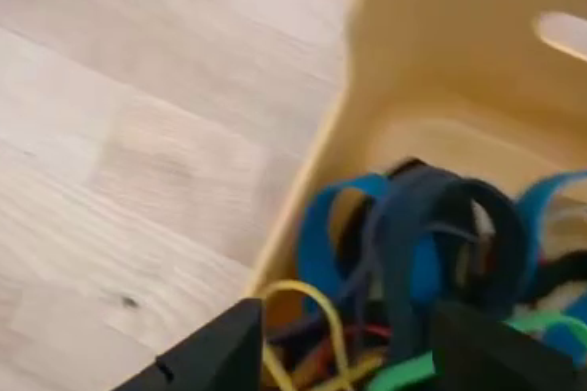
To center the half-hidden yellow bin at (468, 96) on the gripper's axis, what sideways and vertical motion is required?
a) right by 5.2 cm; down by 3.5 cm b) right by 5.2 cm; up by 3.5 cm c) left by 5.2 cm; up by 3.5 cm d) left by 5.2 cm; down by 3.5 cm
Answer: b
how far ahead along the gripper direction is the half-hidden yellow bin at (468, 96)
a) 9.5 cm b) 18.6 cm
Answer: a
